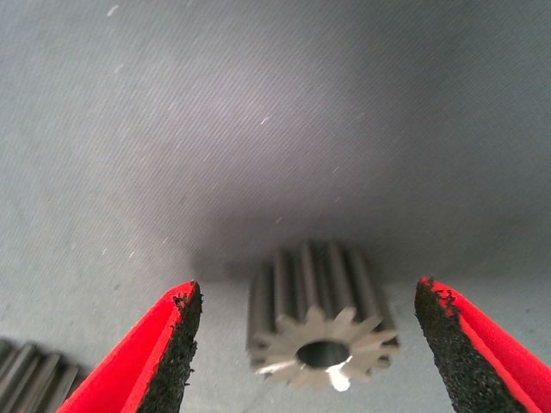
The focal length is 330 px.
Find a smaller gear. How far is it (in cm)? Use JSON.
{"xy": [318, 318], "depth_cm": 8.1}
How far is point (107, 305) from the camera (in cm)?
11.1
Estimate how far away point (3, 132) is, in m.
0.076
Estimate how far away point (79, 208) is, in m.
0.089
